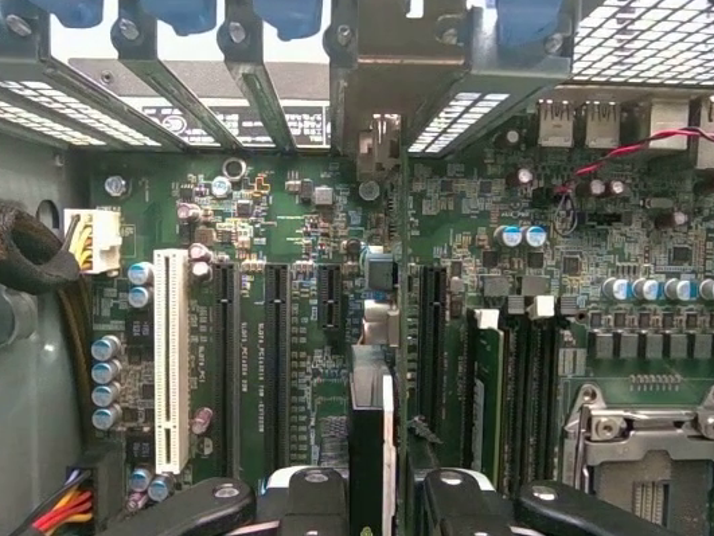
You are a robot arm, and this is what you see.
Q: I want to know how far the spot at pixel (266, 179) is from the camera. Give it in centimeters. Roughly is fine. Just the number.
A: 21
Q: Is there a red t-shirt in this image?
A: No
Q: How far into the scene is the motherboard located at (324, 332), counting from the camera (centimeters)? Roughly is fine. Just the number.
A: 21
